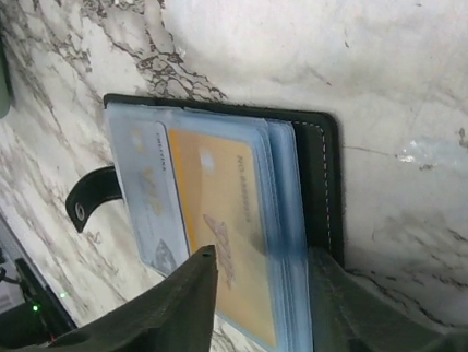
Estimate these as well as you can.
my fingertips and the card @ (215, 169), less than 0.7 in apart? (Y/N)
N
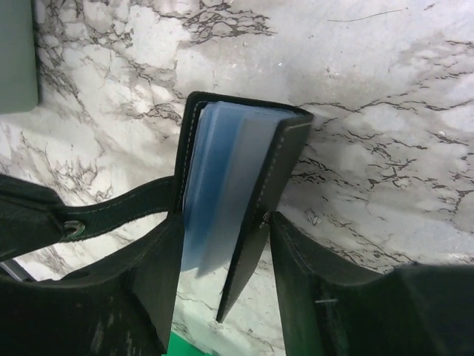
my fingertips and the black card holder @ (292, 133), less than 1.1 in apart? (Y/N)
N
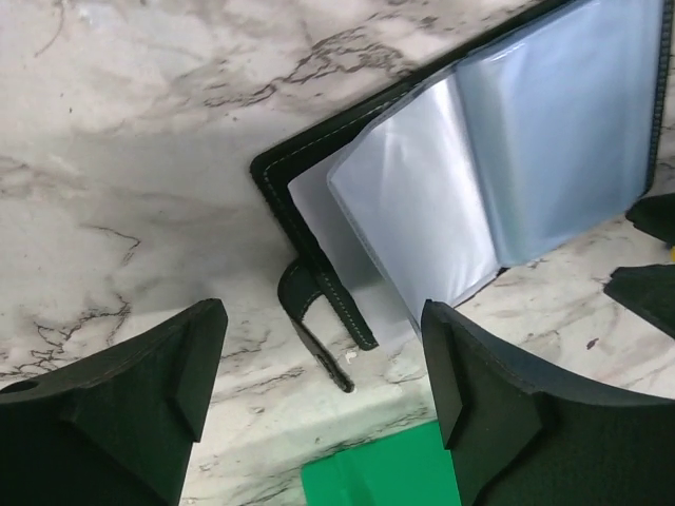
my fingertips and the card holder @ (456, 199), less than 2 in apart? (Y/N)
N
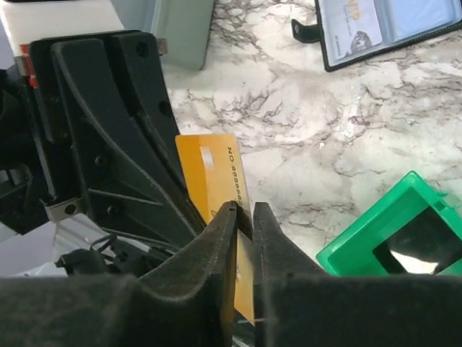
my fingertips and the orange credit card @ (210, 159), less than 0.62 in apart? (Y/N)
N
